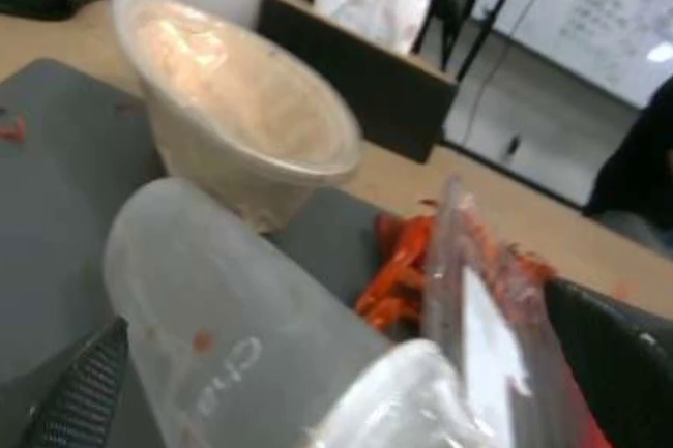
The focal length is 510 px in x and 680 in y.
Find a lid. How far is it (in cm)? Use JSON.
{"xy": [258, 101], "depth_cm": 40.4}
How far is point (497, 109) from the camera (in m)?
2.721
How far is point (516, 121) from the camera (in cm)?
274.1
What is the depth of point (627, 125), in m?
2.706
